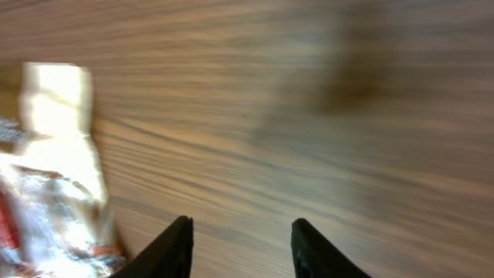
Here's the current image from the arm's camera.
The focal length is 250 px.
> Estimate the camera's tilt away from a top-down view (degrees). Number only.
31
